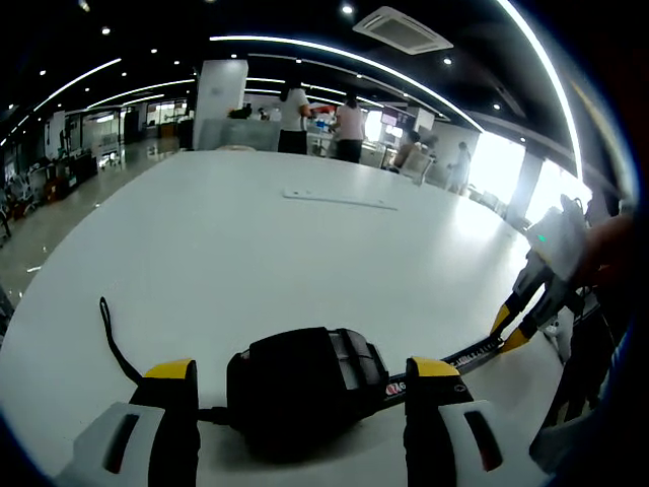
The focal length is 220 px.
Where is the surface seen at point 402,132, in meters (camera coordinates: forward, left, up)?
(4.537, -2.250, 3.210)

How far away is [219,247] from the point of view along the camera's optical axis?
26.4 cm

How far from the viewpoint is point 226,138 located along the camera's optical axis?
1003 millimetres

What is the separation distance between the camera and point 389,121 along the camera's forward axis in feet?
15.054

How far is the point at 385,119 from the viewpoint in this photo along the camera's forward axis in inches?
180.79

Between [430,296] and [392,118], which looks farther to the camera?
[392,118]

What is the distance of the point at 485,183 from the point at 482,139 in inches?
49.22

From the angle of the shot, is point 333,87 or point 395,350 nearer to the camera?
point 395,350

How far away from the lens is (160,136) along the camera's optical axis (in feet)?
13.071

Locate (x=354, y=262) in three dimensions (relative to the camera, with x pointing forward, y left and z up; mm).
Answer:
(285, -53, -7)

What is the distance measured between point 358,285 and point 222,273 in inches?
6.20

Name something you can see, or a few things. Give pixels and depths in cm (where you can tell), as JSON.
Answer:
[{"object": "black tape measure case", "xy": [304, 379], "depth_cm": 7.5}, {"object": "black strap", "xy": [111, 335]}]

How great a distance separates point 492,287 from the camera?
0.958 ft

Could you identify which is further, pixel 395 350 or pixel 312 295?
pixel 312 295

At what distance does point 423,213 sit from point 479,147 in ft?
17.646

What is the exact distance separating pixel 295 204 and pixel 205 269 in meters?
0.233

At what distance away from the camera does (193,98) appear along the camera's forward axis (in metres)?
3.768

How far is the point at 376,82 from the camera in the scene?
385.2 centimetres
